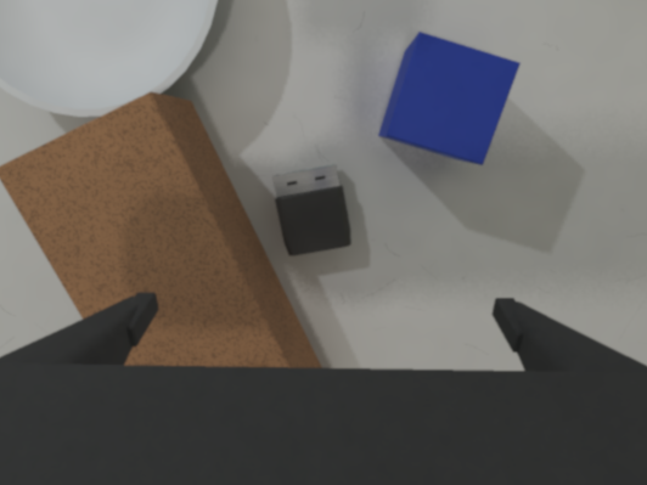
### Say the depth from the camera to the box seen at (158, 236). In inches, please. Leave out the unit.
6.6

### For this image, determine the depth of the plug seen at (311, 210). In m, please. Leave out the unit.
0.196

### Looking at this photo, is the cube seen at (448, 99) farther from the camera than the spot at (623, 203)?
No.

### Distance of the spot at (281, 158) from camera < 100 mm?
No.

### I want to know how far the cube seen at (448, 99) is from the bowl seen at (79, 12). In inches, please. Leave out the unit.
6.4

